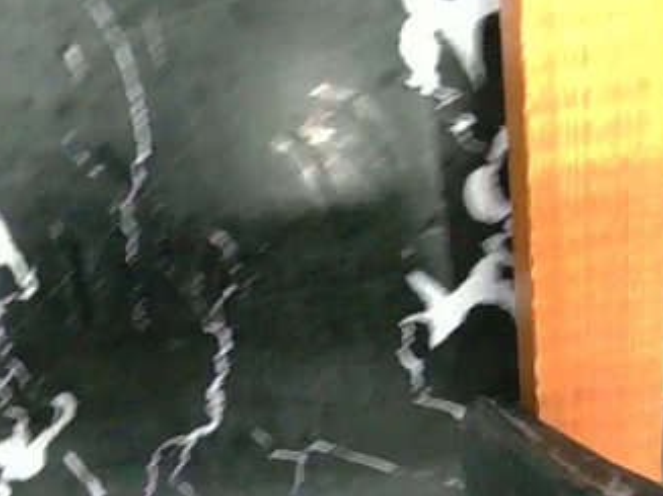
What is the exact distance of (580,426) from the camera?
15.0 cm

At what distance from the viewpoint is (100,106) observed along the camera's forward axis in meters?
0.131

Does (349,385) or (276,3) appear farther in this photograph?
(349,385)

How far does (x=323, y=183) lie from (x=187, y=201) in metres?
0.022

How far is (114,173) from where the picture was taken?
13.5 centimetres

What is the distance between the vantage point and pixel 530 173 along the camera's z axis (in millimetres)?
129

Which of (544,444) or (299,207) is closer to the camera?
(544,444)

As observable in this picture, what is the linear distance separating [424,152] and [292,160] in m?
0.021

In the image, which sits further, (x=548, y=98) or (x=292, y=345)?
(x=292, y=345)

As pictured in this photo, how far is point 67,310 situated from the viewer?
142 mm

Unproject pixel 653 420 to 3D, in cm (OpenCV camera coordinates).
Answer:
(5.5, 3.0, 15.4)

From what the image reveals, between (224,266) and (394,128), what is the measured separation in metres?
0.035

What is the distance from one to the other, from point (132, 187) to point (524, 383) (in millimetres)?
71

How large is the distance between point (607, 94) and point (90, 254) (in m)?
0.081

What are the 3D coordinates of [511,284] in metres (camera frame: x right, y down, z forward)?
(0.030, 0.006, 0.153)

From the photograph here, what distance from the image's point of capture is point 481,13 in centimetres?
13.5

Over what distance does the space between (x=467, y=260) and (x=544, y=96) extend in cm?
3.5

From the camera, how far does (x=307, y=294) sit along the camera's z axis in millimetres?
148

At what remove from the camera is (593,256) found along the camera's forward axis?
137mm

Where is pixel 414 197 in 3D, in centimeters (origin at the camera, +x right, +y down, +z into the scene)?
(1.3, -0.8, 14.4)

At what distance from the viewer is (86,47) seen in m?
0.127
